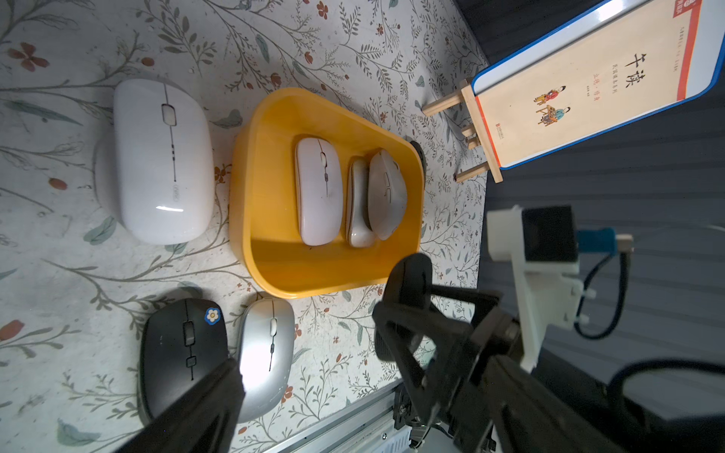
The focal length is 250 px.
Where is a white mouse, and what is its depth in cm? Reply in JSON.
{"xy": [318, 176], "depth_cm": 25.7}
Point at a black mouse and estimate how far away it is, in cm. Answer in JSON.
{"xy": [184, 350], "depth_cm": 18.9}
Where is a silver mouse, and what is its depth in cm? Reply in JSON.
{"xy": [265, 350], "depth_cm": 23.7}
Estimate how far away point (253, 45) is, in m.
0.239
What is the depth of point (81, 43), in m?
0.162
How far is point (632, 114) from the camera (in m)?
0.405
